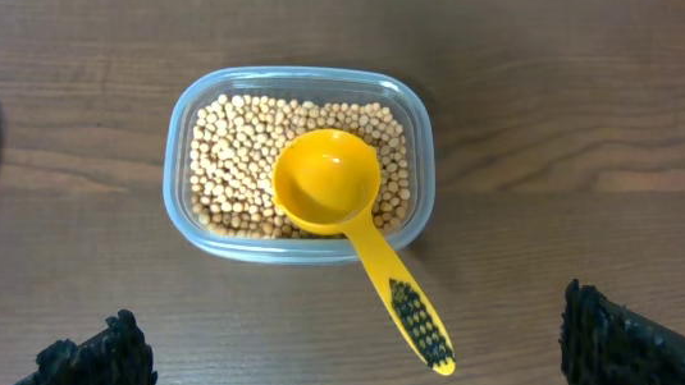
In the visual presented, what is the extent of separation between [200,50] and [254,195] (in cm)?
15.1

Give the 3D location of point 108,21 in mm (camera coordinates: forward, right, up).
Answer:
(342, -196, 143)

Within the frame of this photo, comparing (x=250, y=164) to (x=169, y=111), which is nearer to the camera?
(x=250, y=164)

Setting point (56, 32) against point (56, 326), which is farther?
point (56, 32)

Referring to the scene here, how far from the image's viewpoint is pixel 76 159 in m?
0.309

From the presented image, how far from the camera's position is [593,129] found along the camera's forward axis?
35.2cm

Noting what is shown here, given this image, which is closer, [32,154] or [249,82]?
[249,82]

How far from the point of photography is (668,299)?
31.7 centimetres

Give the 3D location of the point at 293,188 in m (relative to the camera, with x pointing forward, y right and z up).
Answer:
(0.261, -0.030, 0.002)

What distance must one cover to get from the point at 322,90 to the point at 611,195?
250mm

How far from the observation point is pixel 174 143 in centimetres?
24.6

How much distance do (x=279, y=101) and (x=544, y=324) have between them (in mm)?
248

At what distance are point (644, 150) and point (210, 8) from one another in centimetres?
38.9

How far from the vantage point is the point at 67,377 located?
7.3 centimetres

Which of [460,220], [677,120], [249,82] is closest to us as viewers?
[249,82]

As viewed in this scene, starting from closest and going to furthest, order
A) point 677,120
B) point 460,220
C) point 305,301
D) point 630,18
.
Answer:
point 305,301
point 460,220
point 677,120
point 630,18

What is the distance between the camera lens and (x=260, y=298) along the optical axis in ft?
0.965

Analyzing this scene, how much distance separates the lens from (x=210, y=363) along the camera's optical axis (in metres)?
0.280

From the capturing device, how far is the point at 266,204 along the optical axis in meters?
0.269

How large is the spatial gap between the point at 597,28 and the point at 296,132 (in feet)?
1.008

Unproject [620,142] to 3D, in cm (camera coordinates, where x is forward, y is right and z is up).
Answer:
(35.1, 23.5, 4.2)

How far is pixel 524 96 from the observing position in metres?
0.355

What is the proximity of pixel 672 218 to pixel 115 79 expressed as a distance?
46.3 centimetres
